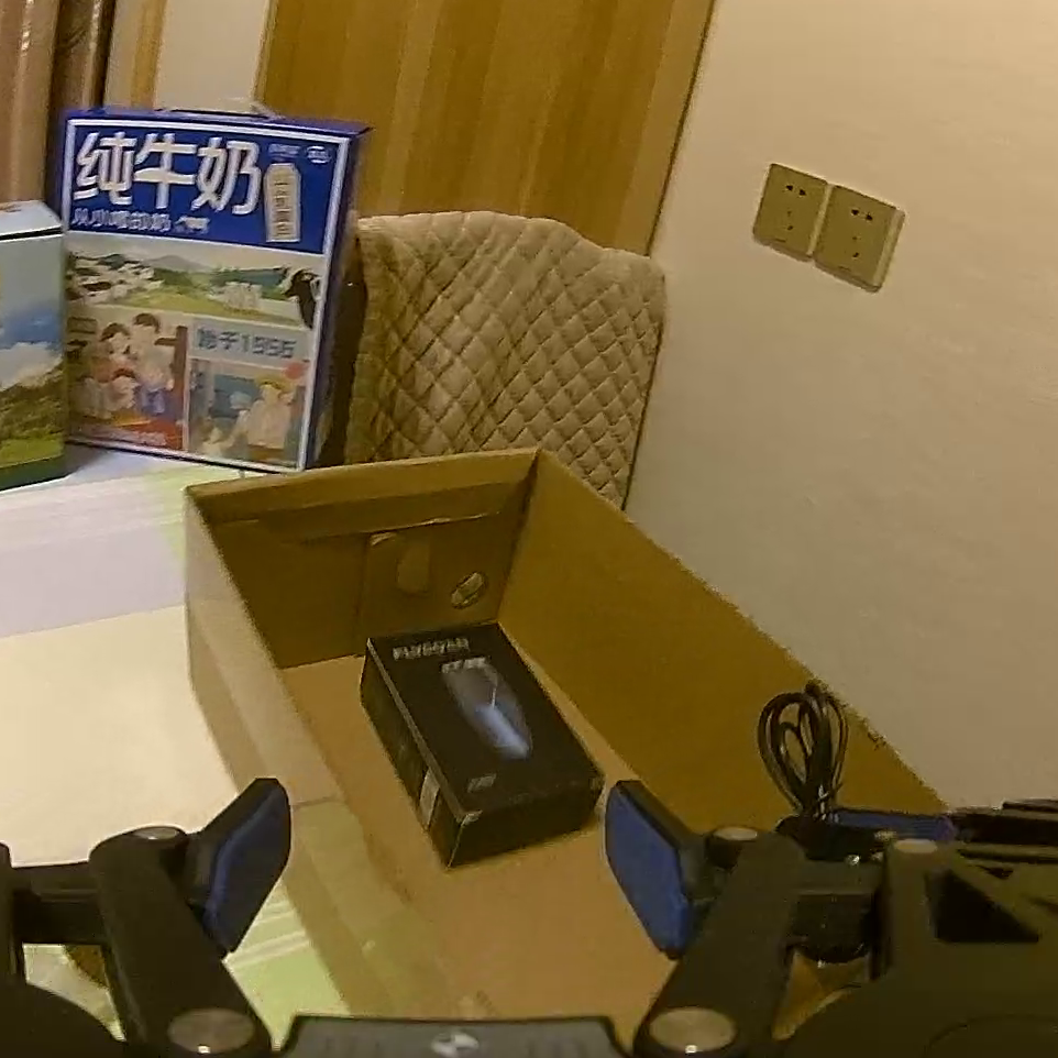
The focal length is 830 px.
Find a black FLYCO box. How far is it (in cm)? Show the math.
Pixel: (483, 750)
Edge pixels: (397, 771), (547, 697)
Size in pixels = √((547 - 397)² + (771 - 697)²) = 167 px
True size ≈ 8.6 cm
Depth = focal length · true size / size in pixels = 830 · 8.6 / 167 = 42.7 cm
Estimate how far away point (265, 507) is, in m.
0.402
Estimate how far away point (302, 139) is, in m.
0.500
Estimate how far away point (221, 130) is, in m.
0.495
